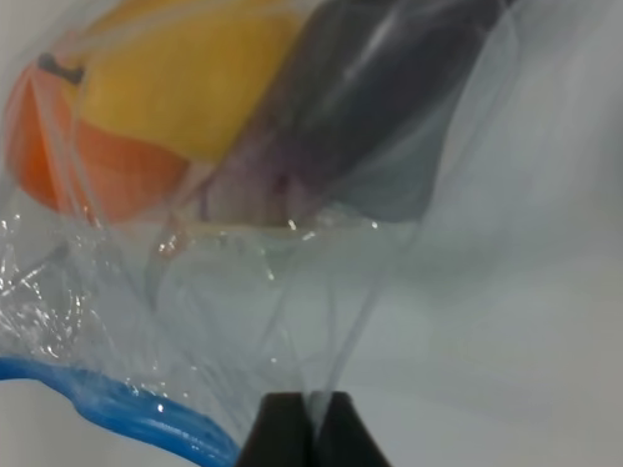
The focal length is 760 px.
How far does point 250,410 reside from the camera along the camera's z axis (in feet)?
0.76

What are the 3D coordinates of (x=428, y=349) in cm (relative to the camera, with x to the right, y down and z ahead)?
(3.2, 3.1, 20.7)

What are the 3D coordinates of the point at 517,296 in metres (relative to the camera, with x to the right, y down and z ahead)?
(0.051, 0.016, 0.191)

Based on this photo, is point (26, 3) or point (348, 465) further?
point (26, 3)

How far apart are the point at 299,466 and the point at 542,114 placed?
0.13 meters

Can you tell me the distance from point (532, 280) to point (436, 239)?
0.03 m

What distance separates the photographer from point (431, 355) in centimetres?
20.7

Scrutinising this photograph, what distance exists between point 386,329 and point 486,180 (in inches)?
1.99

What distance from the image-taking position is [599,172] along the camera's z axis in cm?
18.1

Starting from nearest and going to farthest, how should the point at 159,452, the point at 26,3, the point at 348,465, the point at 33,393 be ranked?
the point at 348,465, the point at 159,452, the point at 33,393, the point at 26,3

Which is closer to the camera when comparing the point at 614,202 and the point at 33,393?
the point at 614,202

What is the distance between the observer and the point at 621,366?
16.9 centimetres

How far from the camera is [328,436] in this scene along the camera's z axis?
99 mm

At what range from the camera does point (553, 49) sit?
189 mm

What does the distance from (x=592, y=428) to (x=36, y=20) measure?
1.487ft

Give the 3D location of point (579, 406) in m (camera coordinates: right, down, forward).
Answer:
(0.061, 0.039, 0.175)

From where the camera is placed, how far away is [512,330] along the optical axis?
19.0 centimetres

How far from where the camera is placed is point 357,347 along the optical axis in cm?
22.2

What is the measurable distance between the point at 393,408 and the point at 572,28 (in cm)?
10.9

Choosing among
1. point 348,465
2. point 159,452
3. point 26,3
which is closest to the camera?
point 348,465

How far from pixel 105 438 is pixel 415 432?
6.62 inches

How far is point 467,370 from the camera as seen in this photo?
0.648 ft

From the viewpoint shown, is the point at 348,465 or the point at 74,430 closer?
the point at 348,465
